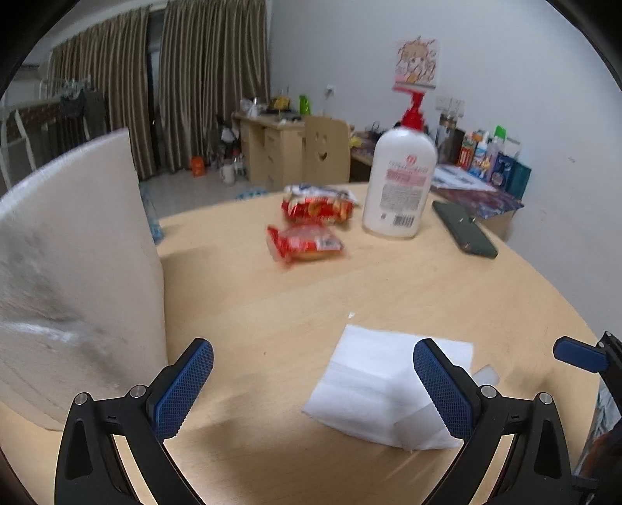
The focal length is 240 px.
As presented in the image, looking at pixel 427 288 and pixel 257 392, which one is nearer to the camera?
pixel 257 392

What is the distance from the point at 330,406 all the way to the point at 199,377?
0.264 ft

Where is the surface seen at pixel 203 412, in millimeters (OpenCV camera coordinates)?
(-69, 91, 122)

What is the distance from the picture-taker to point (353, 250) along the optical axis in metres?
0.265

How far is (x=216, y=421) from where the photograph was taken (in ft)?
0.389

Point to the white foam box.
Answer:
[74, 272]

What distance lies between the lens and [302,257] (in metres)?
0.233

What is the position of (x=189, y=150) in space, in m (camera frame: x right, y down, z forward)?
(-1.537, -1.499, 2.440)

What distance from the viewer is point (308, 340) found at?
0.567 feet

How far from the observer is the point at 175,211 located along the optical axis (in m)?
1.759

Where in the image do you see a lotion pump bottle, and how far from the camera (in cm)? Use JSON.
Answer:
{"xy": [400, 182], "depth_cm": 23.8}

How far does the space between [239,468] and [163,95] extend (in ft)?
10.806

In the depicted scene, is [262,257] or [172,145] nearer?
[262,257]

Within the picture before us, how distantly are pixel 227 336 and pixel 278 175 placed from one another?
1451 millimetres

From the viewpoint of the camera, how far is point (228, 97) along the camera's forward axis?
2.287m

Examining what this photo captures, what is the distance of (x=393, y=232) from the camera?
280 mm

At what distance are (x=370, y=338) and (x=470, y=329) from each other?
0.361ft

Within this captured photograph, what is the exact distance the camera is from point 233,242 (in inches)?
10.26

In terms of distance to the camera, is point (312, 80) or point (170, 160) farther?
point (170, 160)

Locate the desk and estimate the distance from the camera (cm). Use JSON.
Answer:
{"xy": [295, 299], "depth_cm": 20.3}

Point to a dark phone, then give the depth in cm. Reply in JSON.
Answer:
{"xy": [464, 229], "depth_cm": 30.9}
